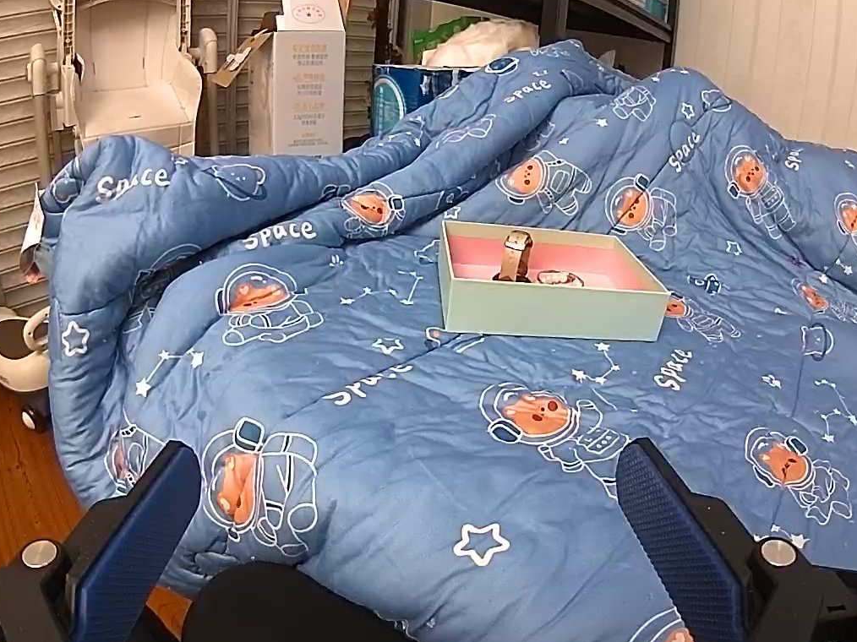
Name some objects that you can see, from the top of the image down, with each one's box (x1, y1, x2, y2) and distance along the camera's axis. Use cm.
light green box: [438, 220, 670, 341]; 41.6 cm
wristwatch: [494, 230, 533, 282]; 47.7 cm

